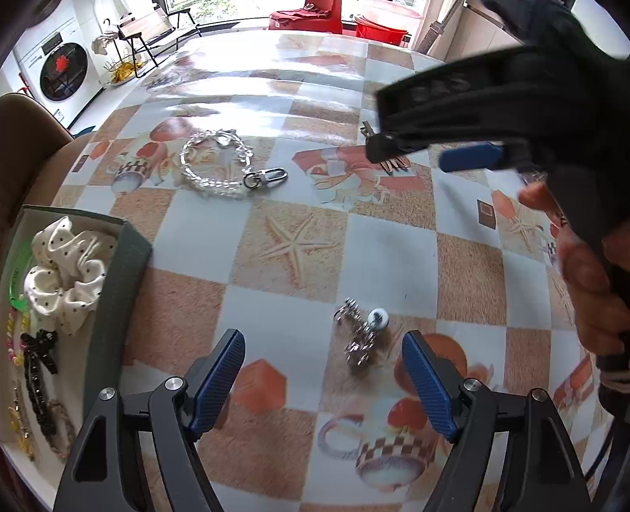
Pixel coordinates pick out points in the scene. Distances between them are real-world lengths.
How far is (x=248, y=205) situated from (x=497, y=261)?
194mm

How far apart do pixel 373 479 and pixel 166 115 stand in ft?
1.189

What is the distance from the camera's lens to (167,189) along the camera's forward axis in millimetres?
173

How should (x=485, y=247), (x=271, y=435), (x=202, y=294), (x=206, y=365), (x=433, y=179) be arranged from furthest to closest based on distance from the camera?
1. (x=433, y=179)
2. (x=485, y=247)
3. (x=202, y=294)
4. (x=271, y=435)
5. (x=206, y=365)

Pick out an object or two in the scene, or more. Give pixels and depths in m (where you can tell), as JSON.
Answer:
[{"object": "white scrunchie", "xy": [67, 268]}, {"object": "silver chain bracelet", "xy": [221, 166]}, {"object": "bench", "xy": [160, 33]}, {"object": "tray", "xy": [122, 281], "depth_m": 0.123}]

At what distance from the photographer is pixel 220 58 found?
0.254m

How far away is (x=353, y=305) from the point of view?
0.144 m

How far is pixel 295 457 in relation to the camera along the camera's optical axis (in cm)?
11.0

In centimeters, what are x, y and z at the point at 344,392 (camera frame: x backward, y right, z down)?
(-12.7, 1.6, 7.6)

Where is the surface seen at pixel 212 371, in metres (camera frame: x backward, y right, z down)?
(-0.078, -0.036, 0.040)

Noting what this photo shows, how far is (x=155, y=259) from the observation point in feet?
0.494

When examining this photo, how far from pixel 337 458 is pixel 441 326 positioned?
0.340 feet

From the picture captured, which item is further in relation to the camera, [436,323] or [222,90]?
[222,90]

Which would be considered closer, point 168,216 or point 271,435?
point 271,435

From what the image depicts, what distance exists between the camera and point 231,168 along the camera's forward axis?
0.593 feet

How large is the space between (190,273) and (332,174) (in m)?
0.121

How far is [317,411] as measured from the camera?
12.2cm

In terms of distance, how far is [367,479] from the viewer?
0.342 feet
